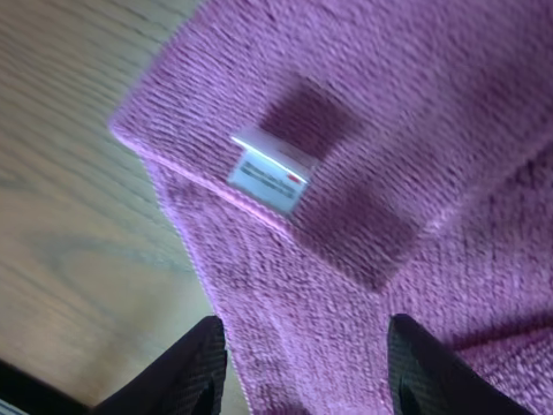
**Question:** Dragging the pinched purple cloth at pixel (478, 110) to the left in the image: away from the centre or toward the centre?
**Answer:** toward the centre

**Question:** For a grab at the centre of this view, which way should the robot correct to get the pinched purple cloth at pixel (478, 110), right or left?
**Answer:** right

